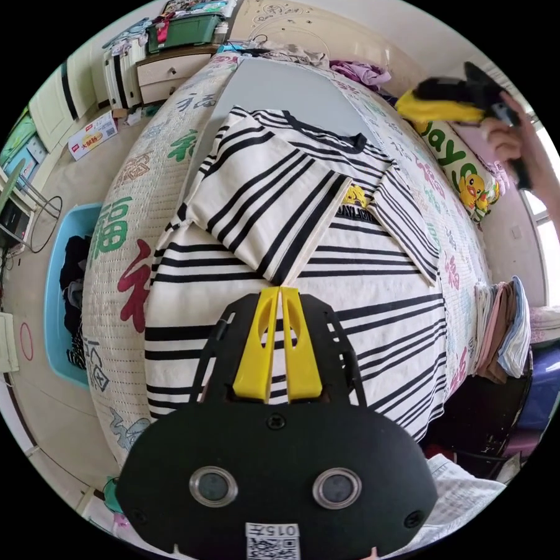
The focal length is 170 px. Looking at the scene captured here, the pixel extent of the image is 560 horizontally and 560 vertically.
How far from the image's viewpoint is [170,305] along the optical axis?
0.456 ft

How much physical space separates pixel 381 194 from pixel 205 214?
10.93 inches

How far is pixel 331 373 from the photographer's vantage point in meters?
0.07

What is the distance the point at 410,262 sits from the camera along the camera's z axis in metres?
0.24

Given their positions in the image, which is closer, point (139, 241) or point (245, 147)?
point (139, 241)

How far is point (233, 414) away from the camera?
4.6cm

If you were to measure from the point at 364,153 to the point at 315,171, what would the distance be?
0.17 metres

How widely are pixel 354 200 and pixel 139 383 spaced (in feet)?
1.15

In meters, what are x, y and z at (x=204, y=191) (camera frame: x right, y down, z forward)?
(-0.084, -0.099, 0.171)

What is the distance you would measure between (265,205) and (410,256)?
0.24 meters

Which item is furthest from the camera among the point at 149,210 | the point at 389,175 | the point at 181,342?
the point at 389,175

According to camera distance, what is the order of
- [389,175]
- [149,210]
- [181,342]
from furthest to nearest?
[389,175], [149,210], [181,342]

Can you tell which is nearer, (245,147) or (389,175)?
(245,147)

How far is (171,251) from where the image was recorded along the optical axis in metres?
0.15

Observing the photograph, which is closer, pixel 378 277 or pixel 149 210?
pixel 149 210

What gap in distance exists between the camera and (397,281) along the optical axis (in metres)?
0.22

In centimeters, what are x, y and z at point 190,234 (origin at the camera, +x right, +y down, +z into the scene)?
(-9.0, -4.6, 15.9)

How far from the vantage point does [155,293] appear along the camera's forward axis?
0.449 ft

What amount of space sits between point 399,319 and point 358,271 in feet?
0.32

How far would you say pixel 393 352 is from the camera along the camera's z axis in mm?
195

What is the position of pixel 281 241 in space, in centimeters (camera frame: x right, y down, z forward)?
(0.2, -4.1, 18.1)

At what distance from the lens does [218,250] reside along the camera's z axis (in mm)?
164

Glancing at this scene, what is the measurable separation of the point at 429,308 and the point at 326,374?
0.30 m
